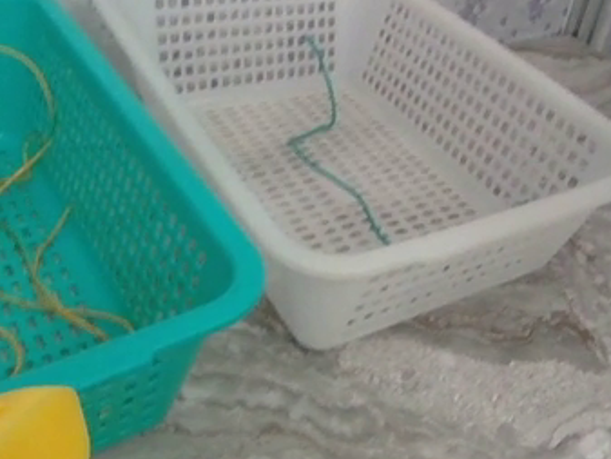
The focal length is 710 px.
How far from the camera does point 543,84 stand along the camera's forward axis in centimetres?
48.2

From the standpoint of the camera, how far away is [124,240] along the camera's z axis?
0.41 metres

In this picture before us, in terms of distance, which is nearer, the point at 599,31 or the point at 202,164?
the point at 202,164

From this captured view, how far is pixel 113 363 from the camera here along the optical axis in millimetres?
267

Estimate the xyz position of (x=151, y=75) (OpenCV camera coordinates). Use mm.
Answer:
(-92, -93, 431)

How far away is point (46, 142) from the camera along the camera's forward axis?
0.49m

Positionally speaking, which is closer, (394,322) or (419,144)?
(394,322)

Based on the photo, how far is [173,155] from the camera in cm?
36.8

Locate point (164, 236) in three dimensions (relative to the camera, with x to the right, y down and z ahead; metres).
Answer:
(-0.070, 0.003, 0.366)

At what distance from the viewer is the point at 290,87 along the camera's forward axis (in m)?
0.63

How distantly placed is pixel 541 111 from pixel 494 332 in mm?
160

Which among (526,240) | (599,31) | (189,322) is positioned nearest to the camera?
(189,322)

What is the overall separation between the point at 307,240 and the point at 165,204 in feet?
0.45

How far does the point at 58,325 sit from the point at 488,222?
0.24 m

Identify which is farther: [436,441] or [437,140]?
[437,140]

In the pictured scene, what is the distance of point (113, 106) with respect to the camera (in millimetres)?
406

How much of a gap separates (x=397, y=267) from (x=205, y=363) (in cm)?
13.3

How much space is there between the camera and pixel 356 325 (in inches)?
15.59

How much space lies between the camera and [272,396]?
391 mm

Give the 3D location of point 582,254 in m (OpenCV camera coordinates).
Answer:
(0.203, 0.019, 0.508)

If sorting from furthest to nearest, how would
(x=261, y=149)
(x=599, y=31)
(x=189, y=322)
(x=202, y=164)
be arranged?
(x=599, y=31)
(x=261, y=149)
(x=202, y=164)
(x=189, y=322)

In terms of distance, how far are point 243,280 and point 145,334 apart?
4.7 centimetres

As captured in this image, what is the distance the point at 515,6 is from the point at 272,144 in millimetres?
416
